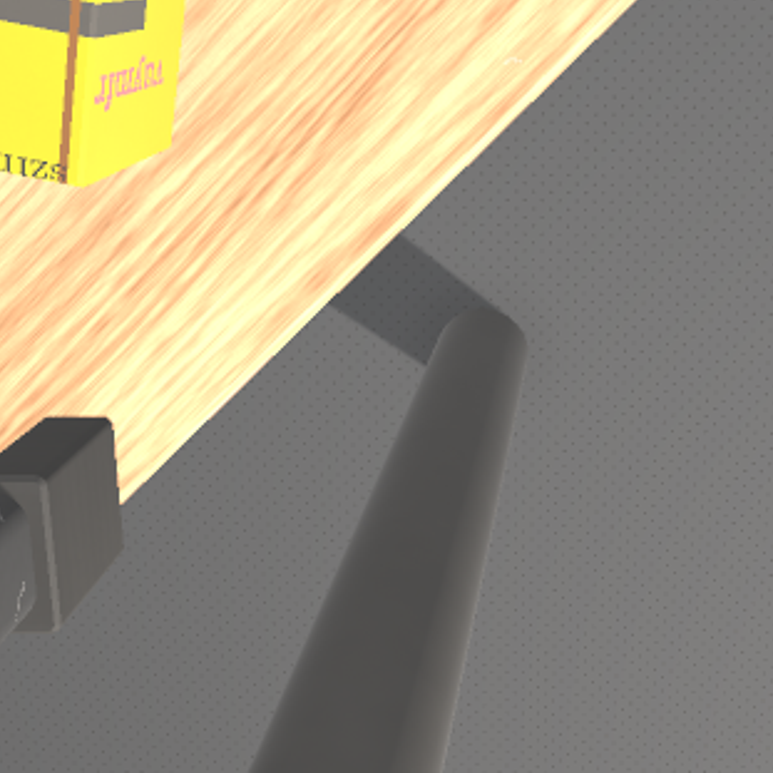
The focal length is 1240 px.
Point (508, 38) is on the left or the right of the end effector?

left

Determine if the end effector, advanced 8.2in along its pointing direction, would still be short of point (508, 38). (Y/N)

N

